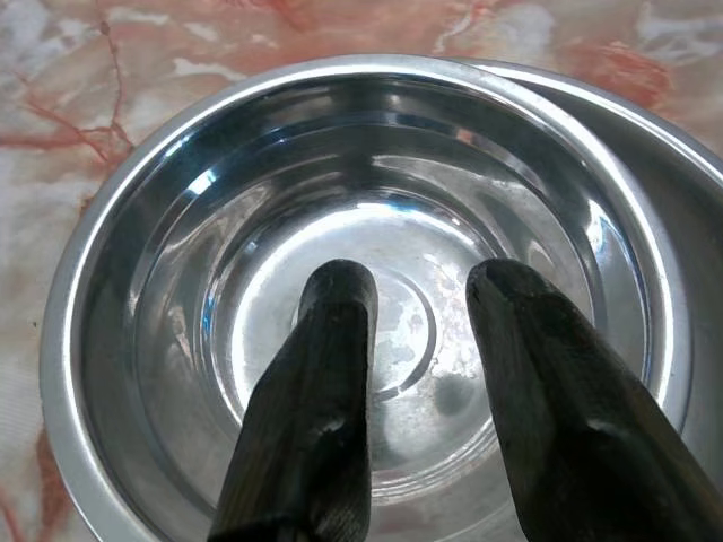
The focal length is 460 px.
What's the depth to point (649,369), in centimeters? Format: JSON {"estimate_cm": 9.4}
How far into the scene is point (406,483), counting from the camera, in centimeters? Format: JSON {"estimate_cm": 11.6}
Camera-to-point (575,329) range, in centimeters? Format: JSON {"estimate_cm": 6.6}
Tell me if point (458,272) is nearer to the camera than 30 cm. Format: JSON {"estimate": true}
